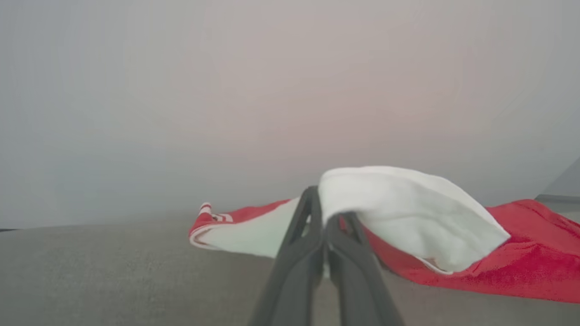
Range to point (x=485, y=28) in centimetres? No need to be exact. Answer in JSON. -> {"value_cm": 32}
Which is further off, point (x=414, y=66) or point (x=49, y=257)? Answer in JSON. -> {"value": "point (x=414, y=66)"}
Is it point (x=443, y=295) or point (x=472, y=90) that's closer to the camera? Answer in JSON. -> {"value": "point (x=443, y=295)"}
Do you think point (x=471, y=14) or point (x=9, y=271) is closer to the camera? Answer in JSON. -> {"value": "point (x=9, y=271)"}
